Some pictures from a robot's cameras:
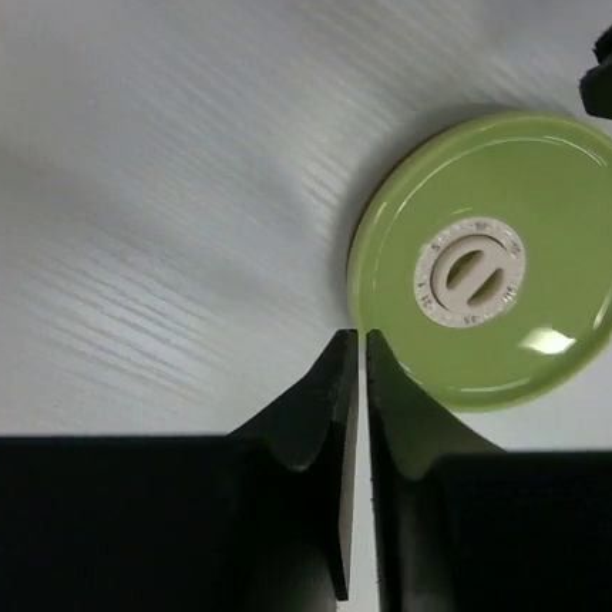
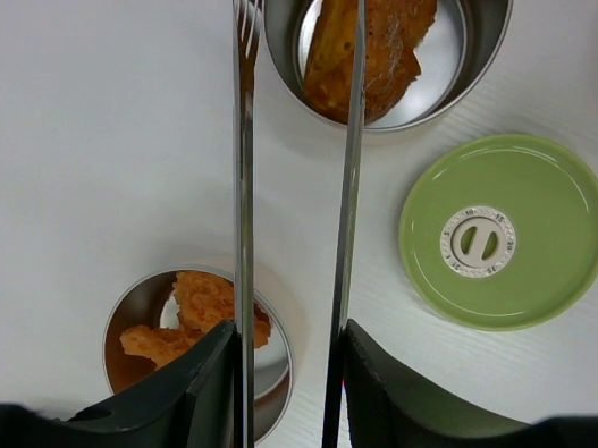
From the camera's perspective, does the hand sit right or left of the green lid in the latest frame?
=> Left
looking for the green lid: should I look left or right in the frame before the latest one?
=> Right
